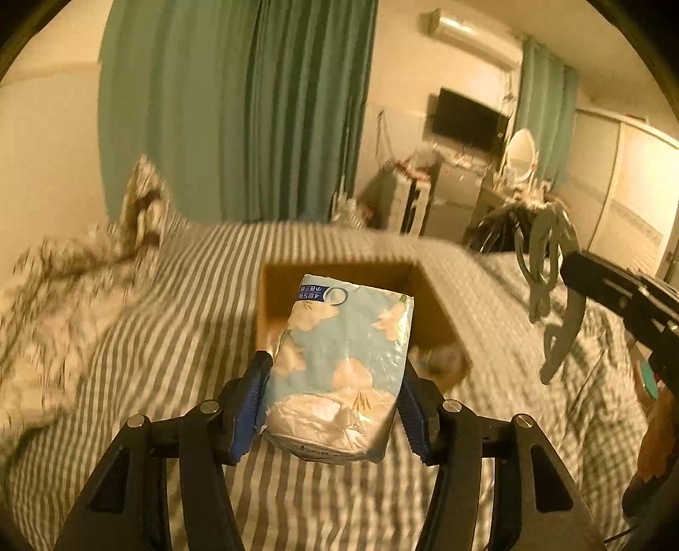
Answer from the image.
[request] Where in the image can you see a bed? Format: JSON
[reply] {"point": [127, 321]}
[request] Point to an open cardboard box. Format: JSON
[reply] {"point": [271, 296]}
